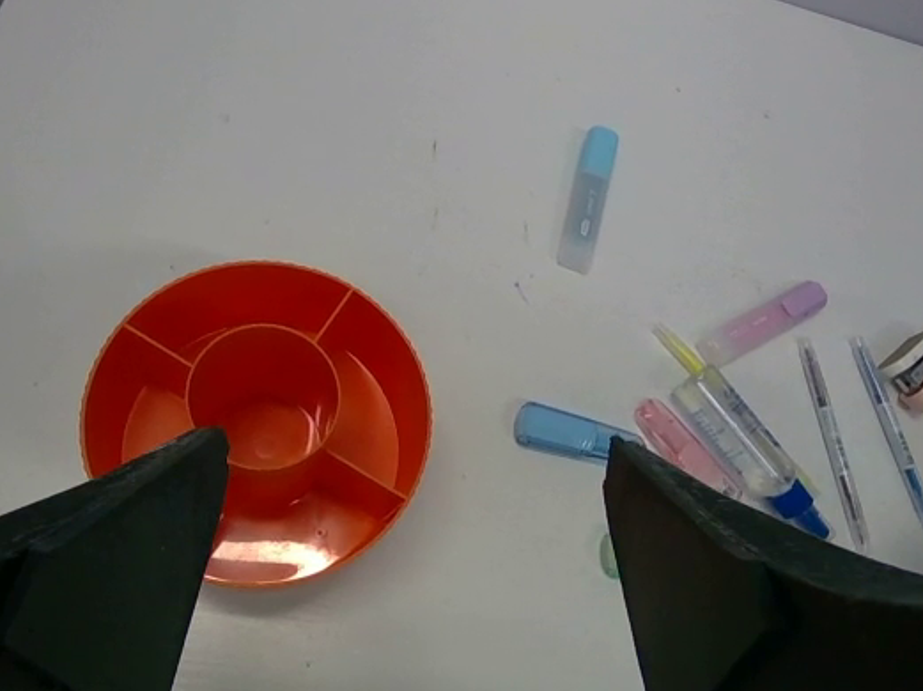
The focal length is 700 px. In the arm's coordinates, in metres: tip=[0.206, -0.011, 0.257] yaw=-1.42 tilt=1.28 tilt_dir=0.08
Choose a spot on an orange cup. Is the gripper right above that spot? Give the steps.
Orange cup: pixel (264, 383)
Going straight down, the gripper lands at: (320, 570)
Offset right in the image ≈ -0.038 m
Offset up in the image ≈ 0.085 m
Image right, in the arm's axes = (cos(yaw), sin(yaw)) = (cos(-1.42), sin(-1.42)) = (0.150, -0.989)
Image up, in the arm's axes = (-sin(yaw), cos(yaw)) = (0.989, 0.150)
Move = offset right × image right + offset up × image up = -0.038 × (0.150, -0.989) + 0.085 × (0.989, 0.150) = (0.078, 0.050) m
New position = tip + move = (0.206, -0.011) + (0.078, 0.050) = (0.284, 0.039) m
Distance to move = √(0.078² + 0.050²) = 0.093 m
Lined up (within 0.02 m)? 0.093 ≥ 0.02, so no
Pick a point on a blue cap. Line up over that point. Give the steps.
Blue cap: pixel (599, 153)
Going straight down, the gripper lands at: (320, 570)
Offset right in the image ≈ 0.177 m
Offset up in the image ≈ 0.298 m
Image right, in the arm's axes = (cos(yaw), sin(yaw)) = (cos(-1.42), sin(-1.42)) = (0.150, -0.989)
Image up, in the arm's axes = (-sin(yaw), cos(yaw)) = (0.989, 0.150)
Move = offset right × image right + offset up × image up = 0.177 × (0.150, -0.989) + 0.298 × (0.989, 0.150) = (0.321, -0.130) m
New position = tip + move = (0.206, -0.011) + (0.321, -0.130) = (0.527, -0.141) m
Distance to move = √(0.321² + (-0.130)²) = 0.346 m
Already lined up (within 0.02 m)? 0.346 ≥ 0.02, so no
